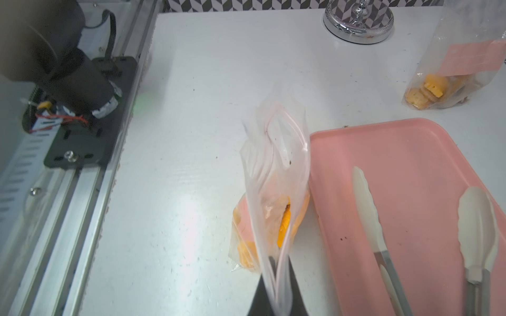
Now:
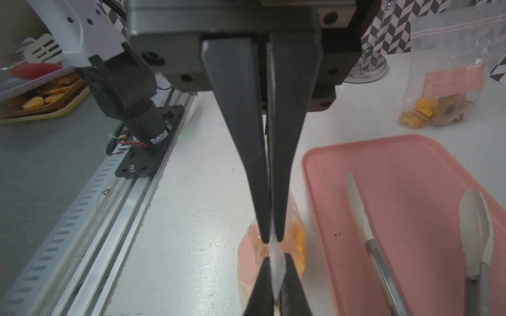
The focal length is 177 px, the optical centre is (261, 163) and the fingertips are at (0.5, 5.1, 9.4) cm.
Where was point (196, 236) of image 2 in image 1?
[178, 248]
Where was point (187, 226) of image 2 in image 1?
[165, 236]
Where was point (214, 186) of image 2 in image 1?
[195, 180]
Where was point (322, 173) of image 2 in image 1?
[325, 163]
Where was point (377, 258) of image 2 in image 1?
[390, 272]
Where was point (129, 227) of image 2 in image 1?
[81, 241]
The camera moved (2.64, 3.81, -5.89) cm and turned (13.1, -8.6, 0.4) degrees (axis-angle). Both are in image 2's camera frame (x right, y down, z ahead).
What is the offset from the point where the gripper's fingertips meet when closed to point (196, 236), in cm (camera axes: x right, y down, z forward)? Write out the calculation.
Same point in image 1: (178, 248)
Lens distortion: small
Without the rotation = (178, 248) rotated by (-13.1, 8.6, -0.4) degrees = (200, 298)
Disparity in y = 298 − 236 = 62 px
Pixels from centre = 298 − 163 = 135 px
Depth = (focal length × move down − pixels from centre × move ahead) / disparity = (177 × 3.81 − 135 × (-5.89)) / 62 = (674.37 − (-795.15)) / 62 = 1469.52 / 62 = 23.7 cm
Right of the camera ≈ -8.7 cm
Down from the camera ≈ 9.2 cm
From the fingertips = (right, down, depth) − fingertips = (-8.7, 9.2, 23.7) − (0.5, 5.1, 9.4) = (-9.2, 4.1, 14.3) cm
Would closing now pinch that exact spot? no
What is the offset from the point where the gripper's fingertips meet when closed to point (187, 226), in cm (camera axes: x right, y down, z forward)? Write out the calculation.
Same point in image 1: (165, 236)
Lens distortion: small
Without the rotation = (165, 236) rotated by (-13.1, 8.6, -0.4) degrees = (188, 282)
Disparity in y = 282 − 226 = 56 px
Pixels from centre = 282 − 163 = 119 px
Depth = (focal length × move down − pixels from centre × move ahead) / disparity = (177 × 3.81 − 119 × (-5.89)) / 56 = (674.37 − (-700.91)) / 56 = 1375.28 / 56 = 24.6 cm
Right of the camera ≈ -10.4 cm
Down from the camera ≈ 8.3 cm
From the fingertips = (right, down, depth) − fingertips = (-10.4, 8.3, 24.6) − (0.5, 5.1, 9.4) = (-10.9, 3.2, 15.2) cm
Would closing now pinch that exact spot? no
